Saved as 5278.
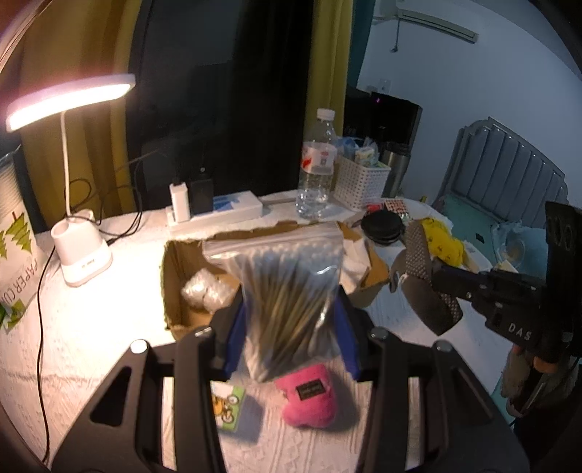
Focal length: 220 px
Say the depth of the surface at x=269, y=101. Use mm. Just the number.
882
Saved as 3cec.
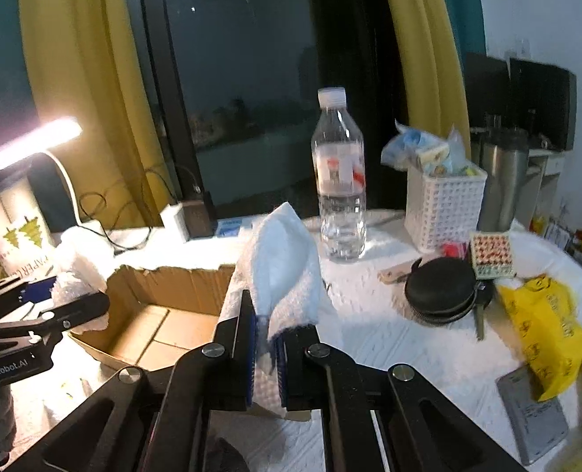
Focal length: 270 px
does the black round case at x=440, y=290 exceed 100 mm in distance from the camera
Yes
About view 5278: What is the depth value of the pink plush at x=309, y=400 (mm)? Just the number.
161
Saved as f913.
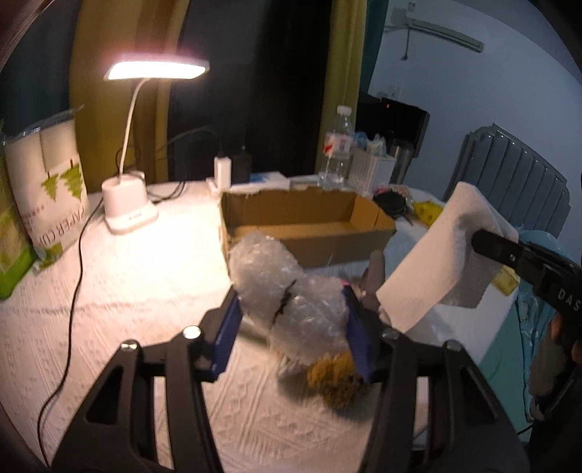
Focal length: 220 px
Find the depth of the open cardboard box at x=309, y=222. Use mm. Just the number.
419
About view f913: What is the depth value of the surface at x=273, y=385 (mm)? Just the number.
179
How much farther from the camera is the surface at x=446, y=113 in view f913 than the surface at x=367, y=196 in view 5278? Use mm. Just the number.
964
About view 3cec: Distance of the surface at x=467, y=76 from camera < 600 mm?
No
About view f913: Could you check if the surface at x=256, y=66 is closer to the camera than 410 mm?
No
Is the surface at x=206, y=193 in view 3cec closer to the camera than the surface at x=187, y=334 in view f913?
No
